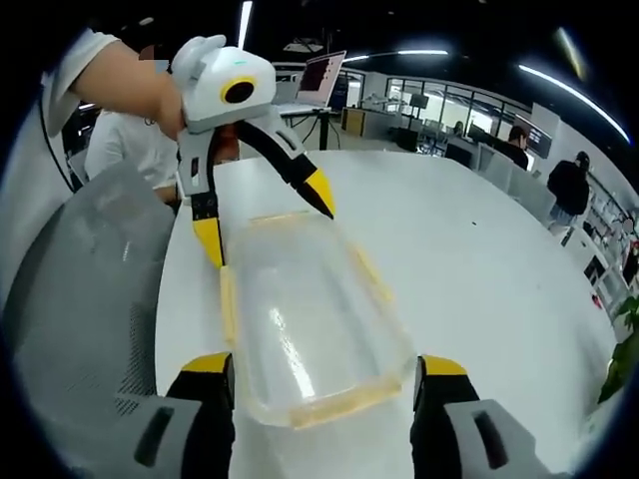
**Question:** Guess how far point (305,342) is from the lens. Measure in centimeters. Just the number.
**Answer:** 16.1

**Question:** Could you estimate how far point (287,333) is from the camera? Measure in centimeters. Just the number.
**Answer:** 16.5

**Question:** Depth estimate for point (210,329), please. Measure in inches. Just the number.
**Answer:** 7.3

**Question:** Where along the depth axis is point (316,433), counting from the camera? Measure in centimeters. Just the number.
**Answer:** 12.3

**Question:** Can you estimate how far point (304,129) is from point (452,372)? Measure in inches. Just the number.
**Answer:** 141.6

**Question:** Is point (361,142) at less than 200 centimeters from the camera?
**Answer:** No

